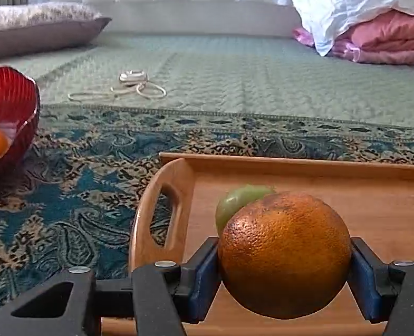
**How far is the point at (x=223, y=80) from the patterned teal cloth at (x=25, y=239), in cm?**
66.7 cm

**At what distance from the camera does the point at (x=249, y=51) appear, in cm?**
130.8 cm

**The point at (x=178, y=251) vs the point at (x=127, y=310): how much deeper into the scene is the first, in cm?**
21.1 cm

